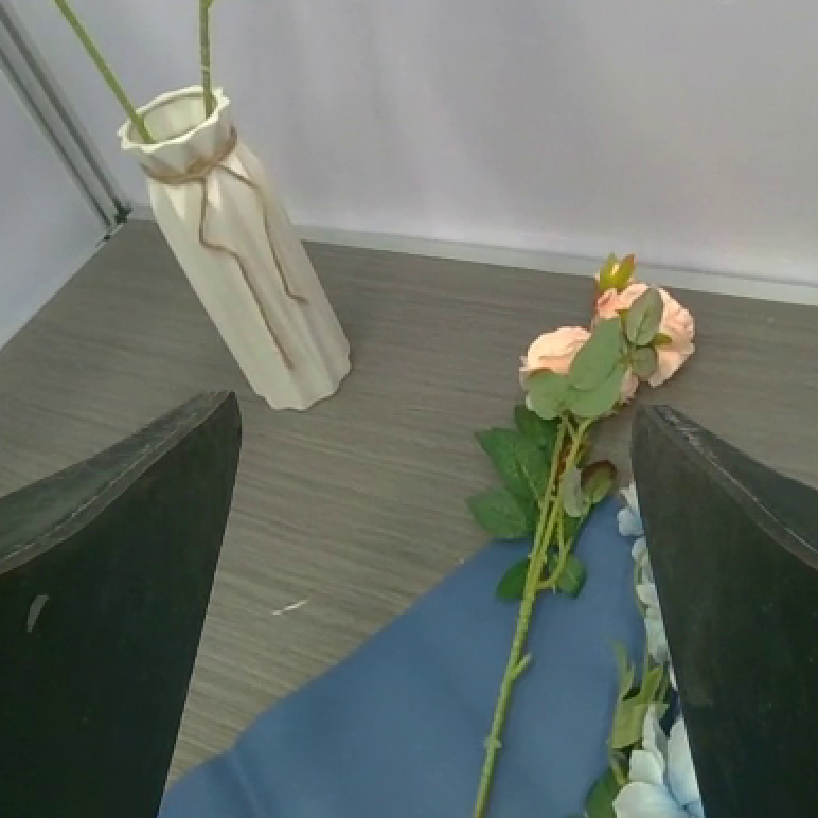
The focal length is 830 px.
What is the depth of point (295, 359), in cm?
59.9
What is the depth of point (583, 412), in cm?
52.2
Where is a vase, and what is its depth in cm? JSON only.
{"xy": [223, 221], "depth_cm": 51.3}
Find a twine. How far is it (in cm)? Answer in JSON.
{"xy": [200, 172], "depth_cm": 49.5}
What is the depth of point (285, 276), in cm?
55.9
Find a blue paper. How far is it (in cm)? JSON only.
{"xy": [374, 749], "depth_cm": 44.4}
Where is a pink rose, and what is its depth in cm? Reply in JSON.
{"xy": [554, 348], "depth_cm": 55.2}
